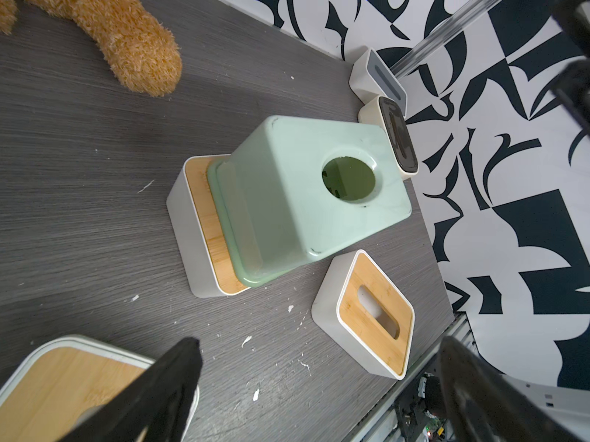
What's the distance from my viewpoint to pixel (440, 54)? Tell me briefly.
Roughly 69.5 cm.

When you look at this picture and think about how far things are from the camera, which would you say is nearer, pixel (512, 184) or pixel (359, 336)? Tell me briefly.
pixel (359, 336)

If you measured from the camera, how much farther would pixel (222, 113) be than pixel (149, 307)? Tell me briefly.
Estimated 11.3 cm.

the depth at pixel (292, 22)? Tell me briefly.
Looks like 56.9 cm.

depth from camera for pixel (25, 60)
Tell me briefly.
Depth: 26.7 cm.

I'd like to know the distance between pixel (512, 184) and pixel (292, 22). Tell me briefly.
That's roughly 66.4 cm.

How far is it from pixel (149, 307) over to pixel (440, 54)? Tell me briefly.
It comes to 90.8 cm.

